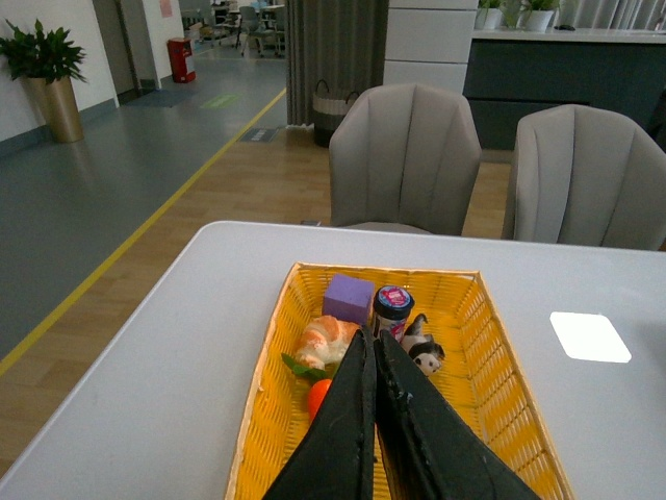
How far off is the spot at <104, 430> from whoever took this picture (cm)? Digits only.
46

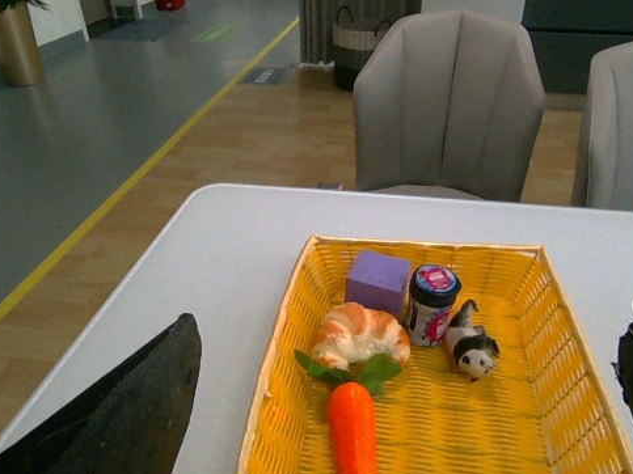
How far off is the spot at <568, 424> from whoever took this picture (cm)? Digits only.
43

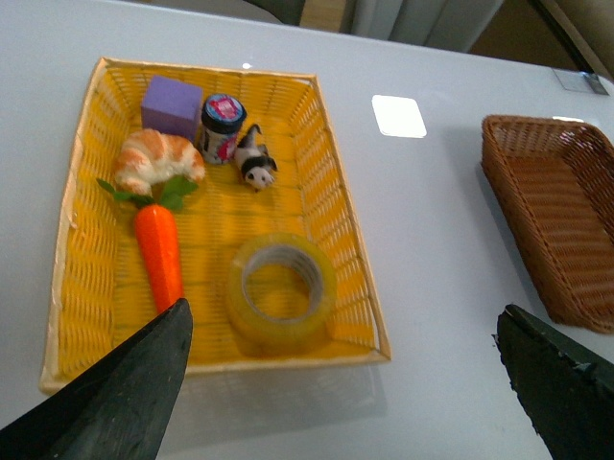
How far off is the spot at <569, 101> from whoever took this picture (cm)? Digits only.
78

